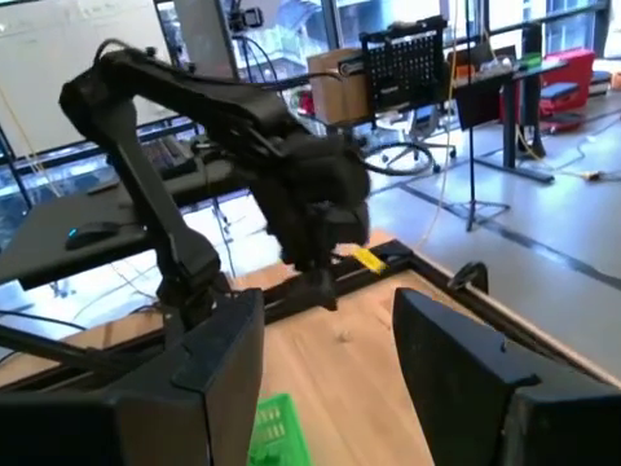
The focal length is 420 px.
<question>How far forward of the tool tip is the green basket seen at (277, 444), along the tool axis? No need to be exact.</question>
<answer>approx. 10 in</answer>
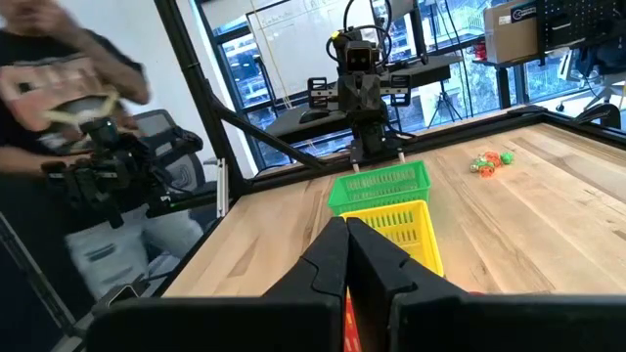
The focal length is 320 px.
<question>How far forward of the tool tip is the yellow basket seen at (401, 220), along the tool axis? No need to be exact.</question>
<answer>approx. 11 in</answer>
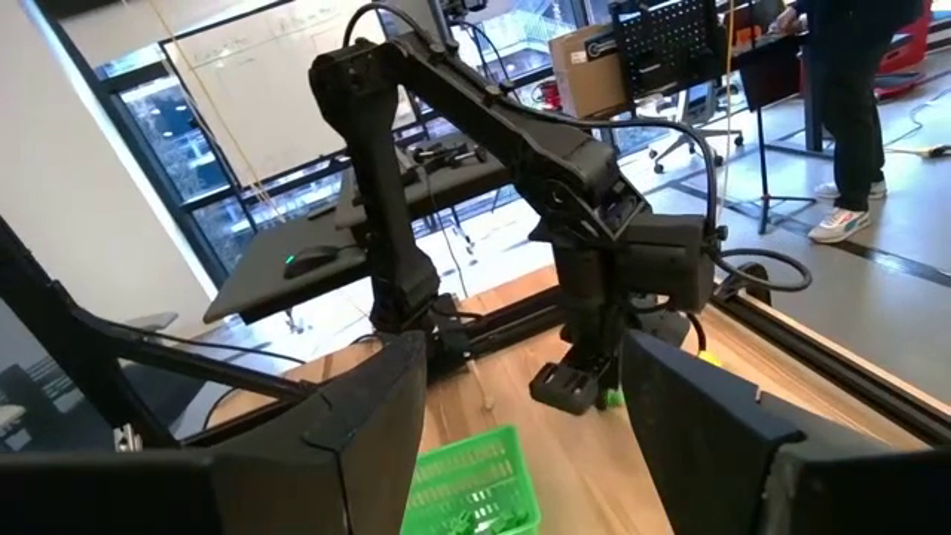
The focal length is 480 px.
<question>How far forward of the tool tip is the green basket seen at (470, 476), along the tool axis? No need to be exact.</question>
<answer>approx. 11 in</answer>
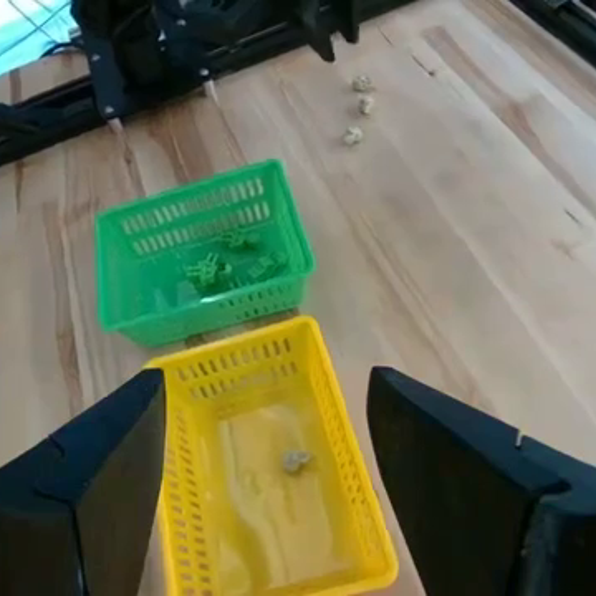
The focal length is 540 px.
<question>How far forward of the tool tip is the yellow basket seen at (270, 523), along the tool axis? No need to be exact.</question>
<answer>approx. 6 in</answer>
